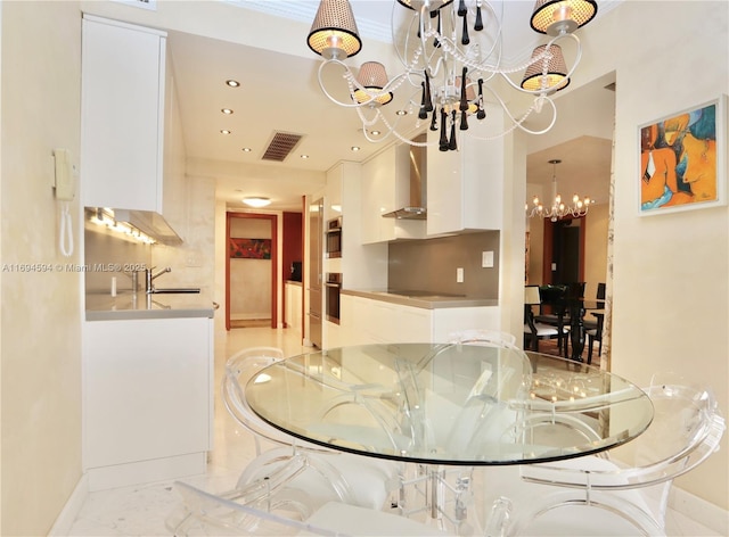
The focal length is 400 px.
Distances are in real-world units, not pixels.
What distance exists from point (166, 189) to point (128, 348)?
35.2 inches

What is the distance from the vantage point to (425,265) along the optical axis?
13.9 feet

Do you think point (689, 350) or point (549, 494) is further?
point (689, 350)

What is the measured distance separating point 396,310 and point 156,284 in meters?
3.36

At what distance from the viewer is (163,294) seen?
3.76 meters

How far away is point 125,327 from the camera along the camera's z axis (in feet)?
6.68

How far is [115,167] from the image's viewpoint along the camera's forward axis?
79.0 inches

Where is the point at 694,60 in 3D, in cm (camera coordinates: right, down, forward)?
(149, -94, 183)

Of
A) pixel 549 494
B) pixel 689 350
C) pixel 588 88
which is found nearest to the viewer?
pixel 549 494

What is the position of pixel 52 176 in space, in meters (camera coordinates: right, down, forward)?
(-1.19, -0.35, 1.55)

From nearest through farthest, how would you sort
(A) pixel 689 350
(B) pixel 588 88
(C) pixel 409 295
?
(A) pixel 689 350 < (B) pixel 588 88 < (C) pixel 409 295

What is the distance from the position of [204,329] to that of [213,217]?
343 cm

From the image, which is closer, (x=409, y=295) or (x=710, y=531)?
(x=710, y=531)

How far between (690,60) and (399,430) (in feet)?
6.87

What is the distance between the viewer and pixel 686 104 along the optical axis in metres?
1.86

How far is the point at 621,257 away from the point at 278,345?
4.77 meters

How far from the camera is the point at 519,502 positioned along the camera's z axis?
47.8 inches

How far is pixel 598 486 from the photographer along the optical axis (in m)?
1.01

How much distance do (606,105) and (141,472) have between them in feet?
11.7

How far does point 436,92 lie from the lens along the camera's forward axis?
1.73 metres

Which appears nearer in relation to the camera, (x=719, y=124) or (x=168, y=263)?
(x=719, y=124)

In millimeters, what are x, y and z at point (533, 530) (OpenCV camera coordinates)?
(459, 712, 1098)

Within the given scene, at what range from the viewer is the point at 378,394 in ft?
5.04
